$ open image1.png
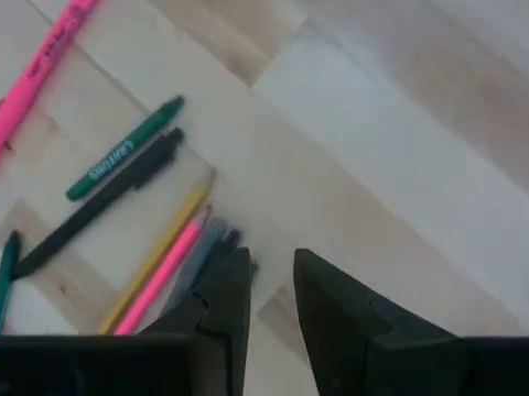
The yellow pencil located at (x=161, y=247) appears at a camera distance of 7.7 inches.
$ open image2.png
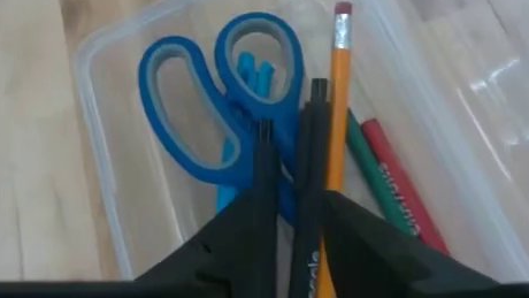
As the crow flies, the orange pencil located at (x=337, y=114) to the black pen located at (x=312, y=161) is 0.9 inches.
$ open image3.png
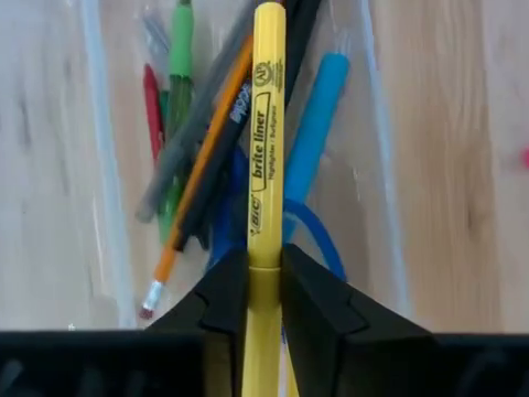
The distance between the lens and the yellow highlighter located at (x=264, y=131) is 3.9 inches.
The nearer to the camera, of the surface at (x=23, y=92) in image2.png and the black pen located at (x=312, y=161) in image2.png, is the black pen located at (x=312, y=161) in image2.png.
